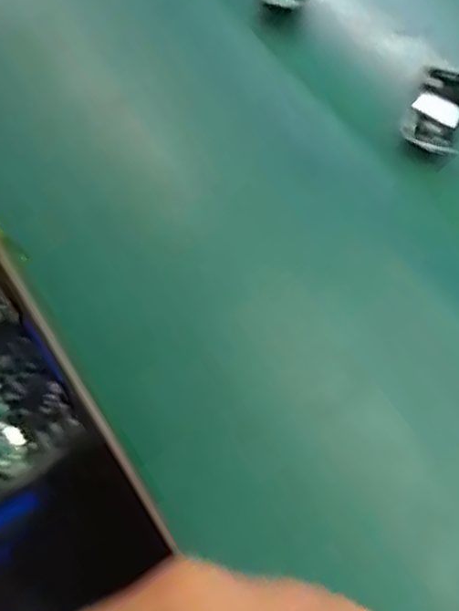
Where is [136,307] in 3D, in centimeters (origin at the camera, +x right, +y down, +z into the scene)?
(-12.2, 0.2, 91.9)

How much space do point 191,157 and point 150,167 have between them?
5.1cm

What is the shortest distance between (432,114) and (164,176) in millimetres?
355

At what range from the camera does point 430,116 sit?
580mm

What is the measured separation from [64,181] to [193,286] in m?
0.22

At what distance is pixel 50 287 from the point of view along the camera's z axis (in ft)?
2.88

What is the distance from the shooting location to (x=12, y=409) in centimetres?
56.1

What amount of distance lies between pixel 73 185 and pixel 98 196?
0.109 ft

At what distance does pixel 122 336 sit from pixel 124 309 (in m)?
0.04

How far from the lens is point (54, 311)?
903 millimetres

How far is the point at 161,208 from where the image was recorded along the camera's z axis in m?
0.86

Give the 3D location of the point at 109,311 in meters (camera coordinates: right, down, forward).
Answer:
(-0.156, 0.007, 0.908)

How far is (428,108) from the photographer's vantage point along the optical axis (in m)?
0.58

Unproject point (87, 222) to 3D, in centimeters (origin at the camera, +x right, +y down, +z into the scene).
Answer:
(-17.5, -10.1, 85.2)

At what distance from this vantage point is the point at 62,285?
0.88 metres

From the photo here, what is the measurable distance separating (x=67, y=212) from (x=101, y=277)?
9.7cm

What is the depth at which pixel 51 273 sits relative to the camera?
0.86 m

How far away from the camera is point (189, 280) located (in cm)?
92.5
